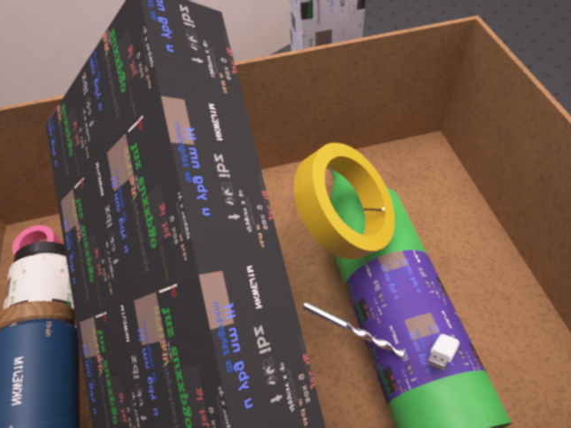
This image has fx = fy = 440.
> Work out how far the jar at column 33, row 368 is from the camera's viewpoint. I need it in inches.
12.5
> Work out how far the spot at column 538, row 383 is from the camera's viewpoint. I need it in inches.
16.2
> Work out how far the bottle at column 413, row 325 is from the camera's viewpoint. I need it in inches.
14.3
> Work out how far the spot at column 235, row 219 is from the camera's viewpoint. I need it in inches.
9.5
